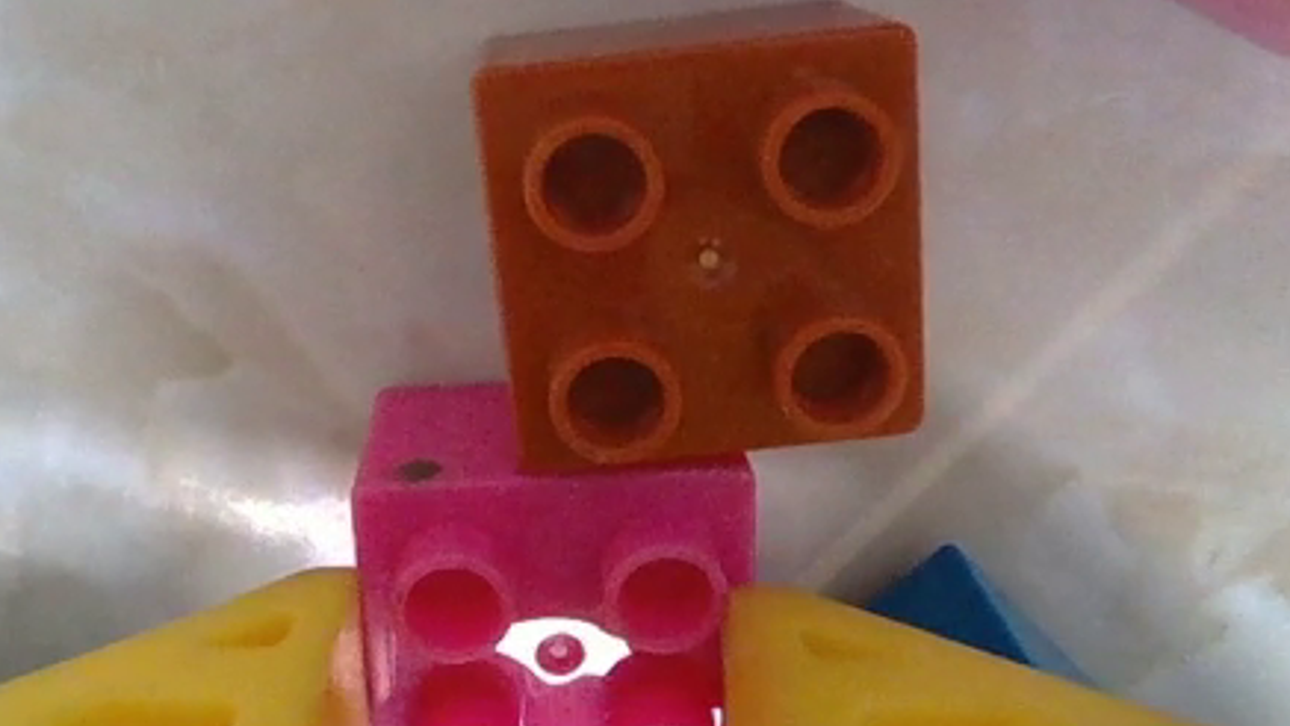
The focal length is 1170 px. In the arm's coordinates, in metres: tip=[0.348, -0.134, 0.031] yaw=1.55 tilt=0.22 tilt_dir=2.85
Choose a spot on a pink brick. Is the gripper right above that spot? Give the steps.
Pink brick: pixel (470, 550)
Spot straight below the gripper: (548, 637)
Error right in the image ≈ -0.006 m
Error up in the image ≈ 0.010 m
Image right, in the arm's axes = (cos(yaw), sin(yaw)) = (cos(1.55), sin(1.55)) = (0.021, 1.000)
Image up, in the arm's axes = (-sin(yaw), cos(yaw)) = (-1.000, 0.021)
Move = error right × image right + error up × image up = -0.006 × (0.021, 1.000) + 0.010 × (-1.000, 0.021) = (-0.010, -0.006) m
New position = tip + move = (0.348, -0.134) + (-0.010, -0.006) = (0.338, -0.140) m
Length of the move = √((-0.010)² + (-0.006)²) = 0.012 m
Lined up (within 0.02 m)? 0.012 < 0.02, so yes
